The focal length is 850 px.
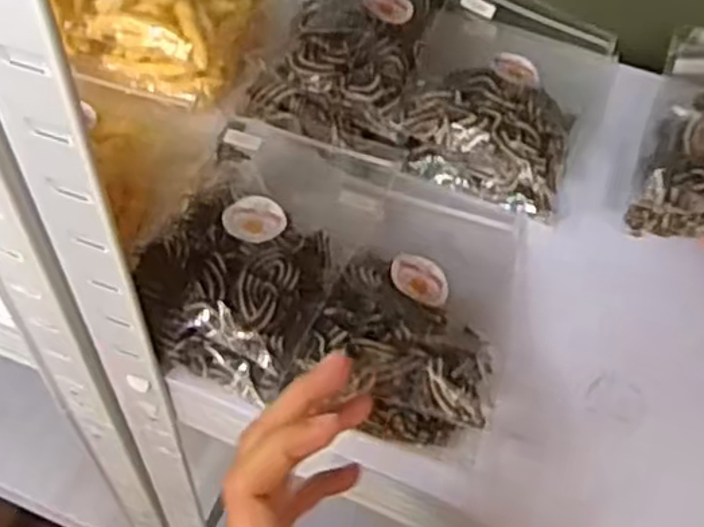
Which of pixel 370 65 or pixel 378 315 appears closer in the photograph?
pixel 378 315

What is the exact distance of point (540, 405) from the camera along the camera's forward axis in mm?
401

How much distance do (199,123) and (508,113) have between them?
0.547 ft

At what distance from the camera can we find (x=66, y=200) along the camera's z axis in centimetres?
29.9

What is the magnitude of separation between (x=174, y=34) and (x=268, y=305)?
179 mm

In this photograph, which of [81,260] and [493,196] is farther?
[493,196]

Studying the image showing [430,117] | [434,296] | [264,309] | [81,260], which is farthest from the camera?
[430,117]

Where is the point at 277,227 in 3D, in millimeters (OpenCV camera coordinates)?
(-34, -16, 392)

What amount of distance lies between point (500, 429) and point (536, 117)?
16.3 centimetres

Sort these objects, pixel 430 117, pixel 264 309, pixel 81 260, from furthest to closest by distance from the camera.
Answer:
pixel 430 117, pixel 264 309, pixel 81 260

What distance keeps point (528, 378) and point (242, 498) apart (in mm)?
183

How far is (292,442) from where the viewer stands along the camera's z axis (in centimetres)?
27.3

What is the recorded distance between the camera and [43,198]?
29.6 cm

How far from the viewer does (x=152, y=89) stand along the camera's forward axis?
0.48m

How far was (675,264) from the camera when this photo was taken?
44.4 centimetres

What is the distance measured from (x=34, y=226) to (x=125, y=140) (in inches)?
5.14

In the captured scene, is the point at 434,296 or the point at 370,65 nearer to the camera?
the point at 434,296

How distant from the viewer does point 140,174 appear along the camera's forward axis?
0.44 meters

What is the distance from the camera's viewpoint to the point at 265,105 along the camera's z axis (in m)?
0.47

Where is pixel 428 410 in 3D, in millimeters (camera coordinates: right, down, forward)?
(34, 65, 380)

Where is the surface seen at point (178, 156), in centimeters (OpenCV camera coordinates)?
(-9.2, -5.7, 44.8)

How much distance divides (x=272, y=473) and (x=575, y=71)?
345mm

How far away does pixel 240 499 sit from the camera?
269 mm
